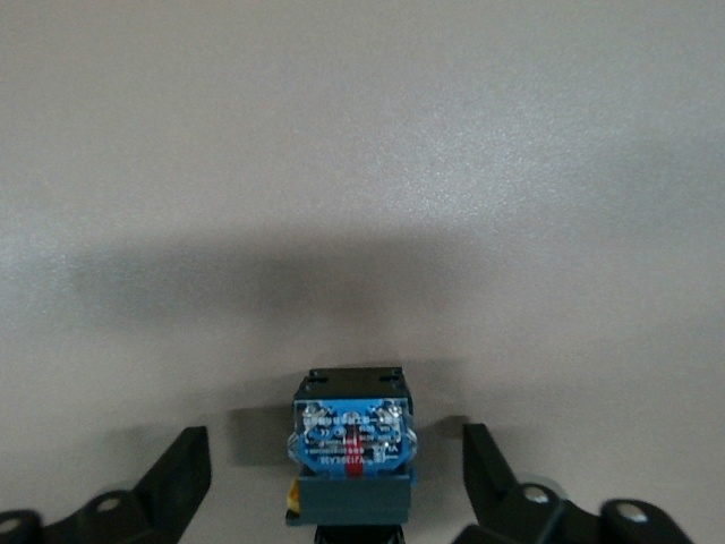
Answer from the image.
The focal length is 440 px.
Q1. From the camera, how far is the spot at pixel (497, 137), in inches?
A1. 5.3 in

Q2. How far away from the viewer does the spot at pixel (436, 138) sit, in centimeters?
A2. 13.6 cm

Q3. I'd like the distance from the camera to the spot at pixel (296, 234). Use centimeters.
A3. 14.1 cm

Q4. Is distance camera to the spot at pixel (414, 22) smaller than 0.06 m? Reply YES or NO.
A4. NO

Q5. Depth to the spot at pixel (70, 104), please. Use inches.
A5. 5.5 in

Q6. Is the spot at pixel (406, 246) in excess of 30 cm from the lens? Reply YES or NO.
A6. NO

